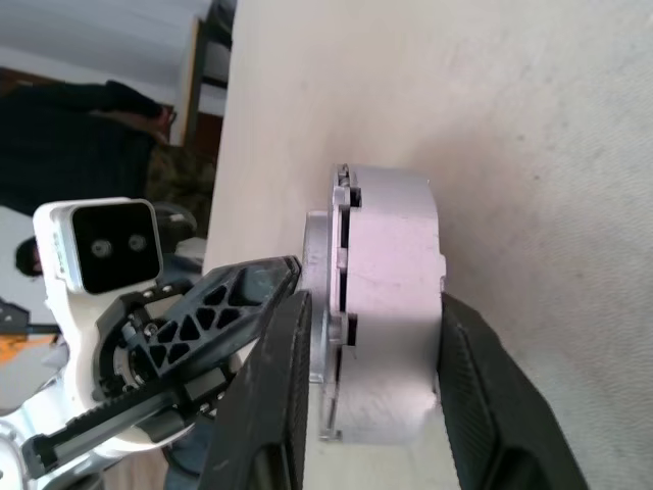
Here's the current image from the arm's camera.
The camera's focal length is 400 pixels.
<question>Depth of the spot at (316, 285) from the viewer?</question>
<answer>It's 9.8cm away.</answer>
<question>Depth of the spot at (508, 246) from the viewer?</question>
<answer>It's 12.2cm away.</answer>
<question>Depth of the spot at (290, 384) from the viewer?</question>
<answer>It's 6.6cm away.</answer>
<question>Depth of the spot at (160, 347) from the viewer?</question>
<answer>It's 14.5cm away.</answer>
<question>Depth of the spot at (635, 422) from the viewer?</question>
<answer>It's 8.7cm away.</answer>
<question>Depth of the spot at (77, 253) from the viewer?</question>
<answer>It's 16.5cm away.</answer>
